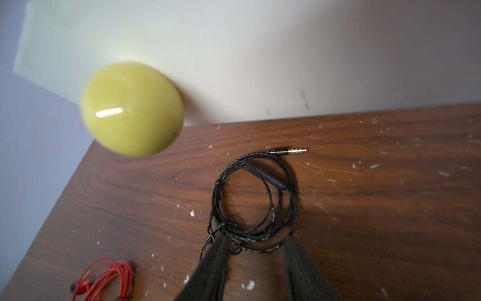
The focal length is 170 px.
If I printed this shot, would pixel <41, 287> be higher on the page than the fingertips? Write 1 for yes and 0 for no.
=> 0
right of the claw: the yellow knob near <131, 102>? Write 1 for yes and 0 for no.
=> 0
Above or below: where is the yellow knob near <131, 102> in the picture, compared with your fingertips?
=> above
